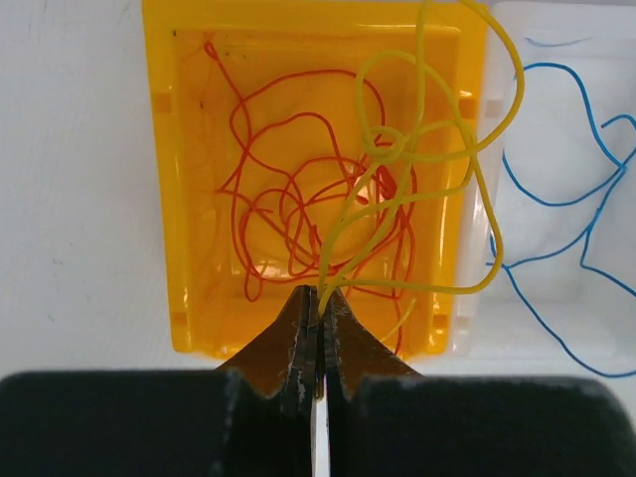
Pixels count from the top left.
Operator: How far away from the viewer does pixel (x=505, y=184) sit in centimetres? Leave out the unit.
Robot: 24.1
Operator: How far away from the viewer does the orange bin seen at (x=160, y=149) sit in centimetres? Leave out the unit.
Robot: 16.0
Operator: How far away from the viewer does pixel (x=26, y=195) sit in centimetres? Leave out the unit.
Robot: 24.5
Operator: How far away from the viewer does pixel (x=111, y=173) sit in centimetres? Leave out the unit.
Robot: 24.1
